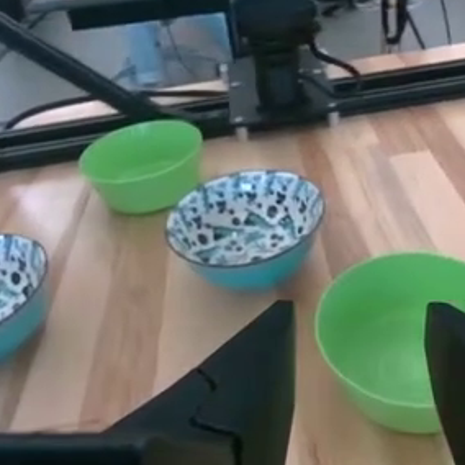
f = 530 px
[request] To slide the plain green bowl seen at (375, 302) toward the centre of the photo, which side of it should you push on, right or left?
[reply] Right.
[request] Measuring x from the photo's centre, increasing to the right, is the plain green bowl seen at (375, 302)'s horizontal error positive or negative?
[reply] Positive.
